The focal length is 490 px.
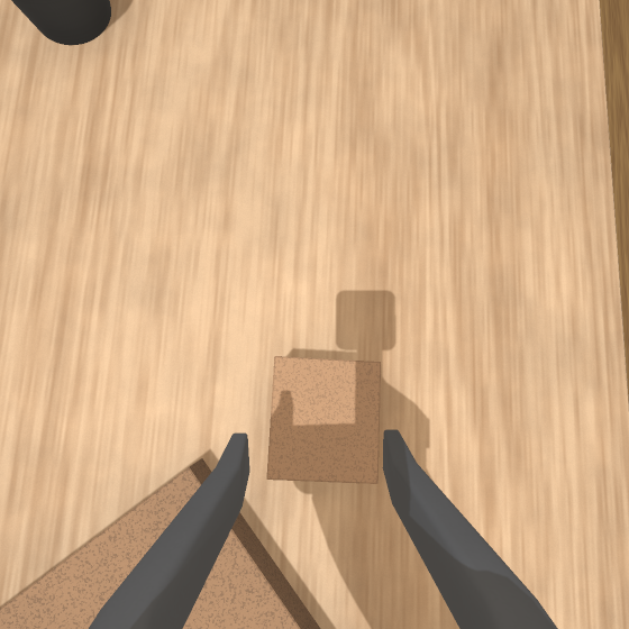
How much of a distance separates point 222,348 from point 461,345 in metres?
0.166

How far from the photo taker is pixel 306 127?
1.203ft

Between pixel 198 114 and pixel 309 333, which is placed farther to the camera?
pixel 198 114

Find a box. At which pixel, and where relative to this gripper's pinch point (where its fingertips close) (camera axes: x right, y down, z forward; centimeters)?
[325, 420], offset (0.5, 1.2, 10.0)

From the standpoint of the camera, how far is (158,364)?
328 millimetres

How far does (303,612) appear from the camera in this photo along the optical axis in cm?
29.2

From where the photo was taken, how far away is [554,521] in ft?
1.070

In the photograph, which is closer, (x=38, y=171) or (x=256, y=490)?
(x=256, y=490)

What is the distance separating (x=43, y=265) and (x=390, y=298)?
24.2 cm

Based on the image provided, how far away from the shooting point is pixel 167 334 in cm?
33.2

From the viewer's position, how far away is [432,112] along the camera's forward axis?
37.6cm

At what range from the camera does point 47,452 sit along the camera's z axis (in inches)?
12.34

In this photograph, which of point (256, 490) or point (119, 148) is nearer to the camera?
point (256, 490)

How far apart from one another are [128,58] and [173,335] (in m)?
0.214

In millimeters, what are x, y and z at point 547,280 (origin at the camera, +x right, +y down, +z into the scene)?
(171, -25, 357)

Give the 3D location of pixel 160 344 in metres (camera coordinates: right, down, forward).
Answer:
(-0.105, 0.020, 0.331)

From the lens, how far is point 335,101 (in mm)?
372

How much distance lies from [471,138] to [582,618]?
0.341 meters
